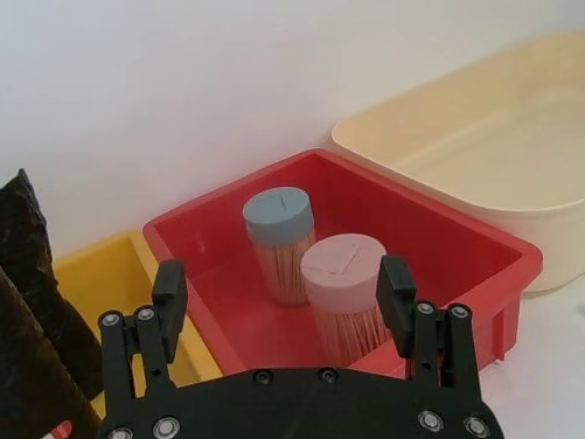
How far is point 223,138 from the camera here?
445mm

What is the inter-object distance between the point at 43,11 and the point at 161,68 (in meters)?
0.096

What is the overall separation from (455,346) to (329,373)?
0.047m

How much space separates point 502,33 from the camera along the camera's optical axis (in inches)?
22.83

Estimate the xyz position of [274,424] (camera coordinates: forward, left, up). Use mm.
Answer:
(108, 4, -49)

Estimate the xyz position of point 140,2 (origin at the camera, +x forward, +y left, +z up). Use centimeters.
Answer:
(36.7, 12.3, 17.5)

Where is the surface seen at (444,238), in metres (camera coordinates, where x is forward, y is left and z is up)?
(0.343, -0.112, -0.014)

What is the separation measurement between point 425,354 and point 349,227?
310mm

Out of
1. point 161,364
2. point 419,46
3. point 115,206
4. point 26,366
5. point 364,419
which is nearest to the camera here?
point 364,419

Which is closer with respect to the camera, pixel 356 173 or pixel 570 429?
pixel 570 429

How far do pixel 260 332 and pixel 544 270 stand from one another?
0.713ft

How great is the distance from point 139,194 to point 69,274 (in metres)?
0.093

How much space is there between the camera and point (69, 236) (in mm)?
396

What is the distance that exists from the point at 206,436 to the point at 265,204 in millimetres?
264

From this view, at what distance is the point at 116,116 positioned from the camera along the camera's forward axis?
1.269 ft

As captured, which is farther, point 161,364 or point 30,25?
point 30,25

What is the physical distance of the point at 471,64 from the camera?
0.571 m

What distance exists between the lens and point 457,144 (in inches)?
22.53

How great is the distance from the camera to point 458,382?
136mm

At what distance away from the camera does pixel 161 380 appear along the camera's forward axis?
0.134 meters

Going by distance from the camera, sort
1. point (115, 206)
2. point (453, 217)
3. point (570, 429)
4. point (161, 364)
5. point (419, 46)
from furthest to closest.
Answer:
point (419, 46) > point (115, 206) > point (453, 217) > point (570, 429) > point (161, 364)

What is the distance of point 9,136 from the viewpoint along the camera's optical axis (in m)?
0.349

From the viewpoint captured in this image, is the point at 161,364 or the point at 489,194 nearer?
the point at 161,364
